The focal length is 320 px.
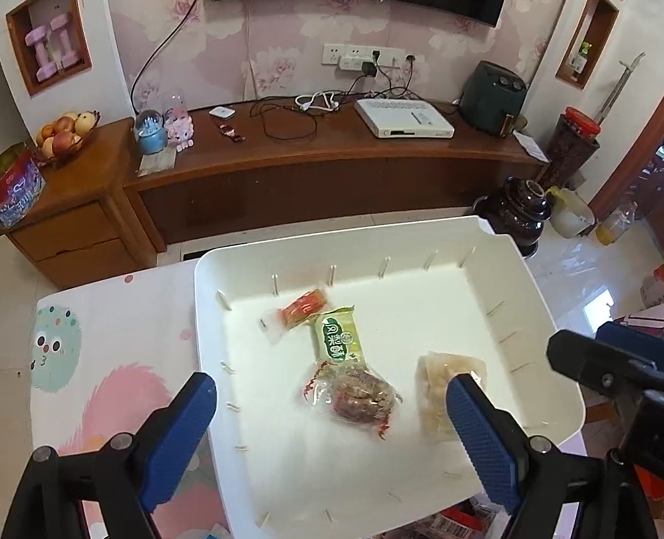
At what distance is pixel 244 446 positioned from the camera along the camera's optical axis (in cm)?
23.7

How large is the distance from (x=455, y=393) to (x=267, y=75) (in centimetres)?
122.1

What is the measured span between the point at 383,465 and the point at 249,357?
0.529 feet

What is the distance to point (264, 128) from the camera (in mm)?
973

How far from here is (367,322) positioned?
0.318m

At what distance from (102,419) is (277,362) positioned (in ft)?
0.654

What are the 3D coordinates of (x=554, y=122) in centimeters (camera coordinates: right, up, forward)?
(121.0, 82.9, 127.8)

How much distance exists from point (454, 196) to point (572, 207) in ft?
2.381

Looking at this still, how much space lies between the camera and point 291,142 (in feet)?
3.083

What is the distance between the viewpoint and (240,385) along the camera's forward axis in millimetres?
269

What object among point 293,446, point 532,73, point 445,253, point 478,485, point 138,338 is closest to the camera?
point 478,485

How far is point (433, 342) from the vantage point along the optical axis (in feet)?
1.026

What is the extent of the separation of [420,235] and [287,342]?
166mm

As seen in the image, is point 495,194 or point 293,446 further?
point 495,194

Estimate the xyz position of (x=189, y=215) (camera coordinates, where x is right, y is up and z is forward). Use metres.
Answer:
(-0.493, 0.193, 1.012)

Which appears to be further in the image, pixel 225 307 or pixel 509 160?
pixel 509 160

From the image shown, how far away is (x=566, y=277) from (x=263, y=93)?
159.2cm

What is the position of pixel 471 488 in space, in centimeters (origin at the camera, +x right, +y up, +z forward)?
(10.3, -15.7, 17.3)

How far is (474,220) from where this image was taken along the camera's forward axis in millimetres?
306

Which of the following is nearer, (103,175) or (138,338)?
(138,338)

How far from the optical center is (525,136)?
123.1cm

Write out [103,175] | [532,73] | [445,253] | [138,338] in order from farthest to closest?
[532,73] → [103,175] → [445,253] → [138,338]

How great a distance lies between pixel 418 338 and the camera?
0.313 metres
